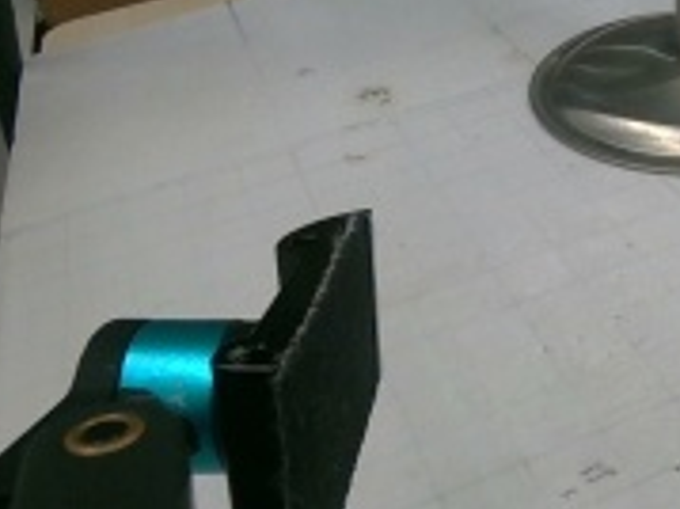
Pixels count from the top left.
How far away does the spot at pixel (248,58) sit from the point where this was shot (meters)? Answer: 0.467 metres
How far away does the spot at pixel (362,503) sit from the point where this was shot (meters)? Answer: 0.221 metres
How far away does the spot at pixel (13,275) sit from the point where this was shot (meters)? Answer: 0.345 metres
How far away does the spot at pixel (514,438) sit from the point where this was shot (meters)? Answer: 0.224 metres
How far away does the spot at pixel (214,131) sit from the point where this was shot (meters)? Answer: 0.406 metres
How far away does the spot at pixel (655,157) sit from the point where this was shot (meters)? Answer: 0.307 metres
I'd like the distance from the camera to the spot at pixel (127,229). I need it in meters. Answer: 0.354 metres
